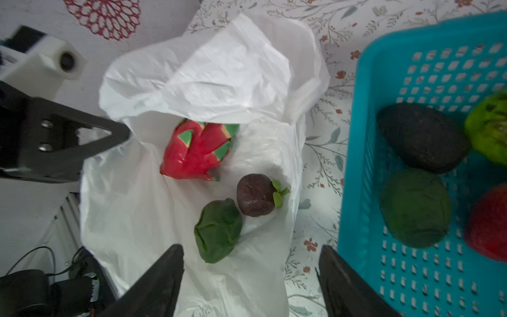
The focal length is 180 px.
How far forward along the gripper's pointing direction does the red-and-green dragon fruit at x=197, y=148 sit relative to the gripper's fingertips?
0.187 m
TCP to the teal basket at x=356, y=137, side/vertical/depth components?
right by 0.097 m, then up by 0.028 m, then forward by 0.087 m
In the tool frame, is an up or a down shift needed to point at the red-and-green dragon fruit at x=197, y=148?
down
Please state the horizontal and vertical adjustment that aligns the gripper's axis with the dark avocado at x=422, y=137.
right by 0.181 m, then up by 0.018 m
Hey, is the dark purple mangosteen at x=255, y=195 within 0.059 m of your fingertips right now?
no
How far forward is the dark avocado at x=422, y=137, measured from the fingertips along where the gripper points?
0.109 m
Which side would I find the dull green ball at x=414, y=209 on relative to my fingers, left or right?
right
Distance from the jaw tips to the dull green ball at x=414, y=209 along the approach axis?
0.064 m
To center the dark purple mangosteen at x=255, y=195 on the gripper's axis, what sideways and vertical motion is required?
right by 0.007 m, then down by 0.066 m
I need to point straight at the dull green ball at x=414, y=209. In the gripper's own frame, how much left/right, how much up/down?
right by 0.155 m, then down by 0.031 m
